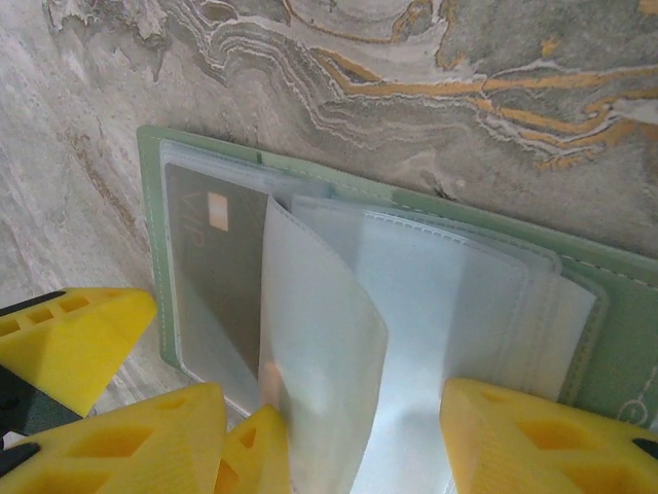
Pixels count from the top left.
fingertips → the sleeve leaf at (318, 350) = 0.7 inches
the card holder at (627, 329) side relative to gripper (left/right) = right
vertical TCP jog to the card holder at (627, 329) in wrist frame = 1.1 inches up
